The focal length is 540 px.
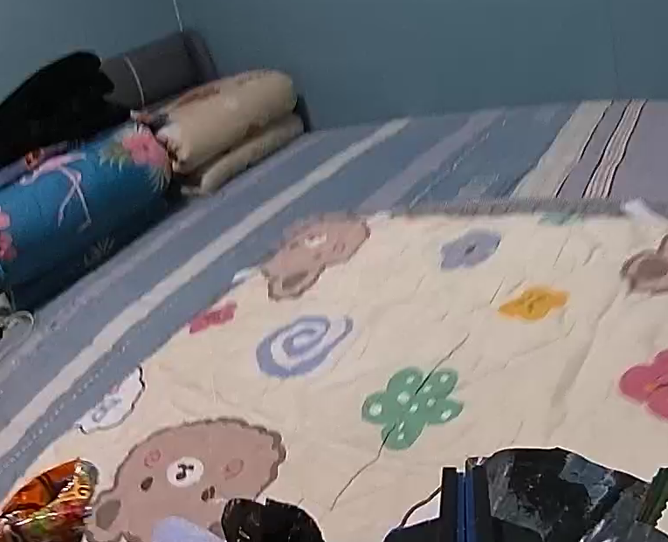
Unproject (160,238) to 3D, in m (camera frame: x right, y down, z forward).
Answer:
(-0.503, -0.102, 1.489)

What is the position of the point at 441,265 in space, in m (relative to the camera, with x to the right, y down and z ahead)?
(0.132, -0.007, 0.653)

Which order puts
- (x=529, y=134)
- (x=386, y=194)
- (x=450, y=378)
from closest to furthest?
1. (x=450, y=378)
2. (x=386, y=194)
3. (x=529, y=134)

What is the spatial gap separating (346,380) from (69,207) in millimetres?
1154

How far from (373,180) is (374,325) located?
0.735m

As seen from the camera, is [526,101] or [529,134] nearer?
[529,134]

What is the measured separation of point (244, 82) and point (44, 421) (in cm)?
149.8

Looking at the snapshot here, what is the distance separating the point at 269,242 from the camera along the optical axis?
1.114 m

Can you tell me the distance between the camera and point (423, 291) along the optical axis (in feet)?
2.036

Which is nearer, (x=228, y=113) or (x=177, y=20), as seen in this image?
(x=228, y=113)

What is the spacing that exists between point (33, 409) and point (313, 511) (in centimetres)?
70.1

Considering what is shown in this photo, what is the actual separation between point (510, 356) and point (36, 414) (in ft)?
2.663

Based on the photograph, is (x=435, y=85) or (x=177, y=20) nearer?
(x=435, y=85)

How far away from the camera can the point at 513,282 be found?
1.850 ft

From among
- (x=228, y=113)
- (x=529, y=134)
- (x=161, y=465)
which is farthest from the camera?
(x=228, y=113)

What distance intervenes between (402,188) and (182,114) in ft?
3.128

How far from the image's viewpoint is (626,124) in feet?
3.698

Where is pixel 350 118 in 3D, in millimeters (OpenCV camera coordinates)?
(45, -590, 2028)

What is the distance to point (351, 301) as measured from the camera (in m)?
0.666

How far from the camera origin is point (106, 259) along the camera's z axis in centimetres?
151.1

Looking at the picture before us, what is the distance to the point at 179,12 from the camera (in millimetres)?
2323

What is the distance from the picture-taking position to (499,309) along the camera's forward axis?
53.4 centimetres

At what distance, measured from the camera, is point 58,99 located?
4.734 feet
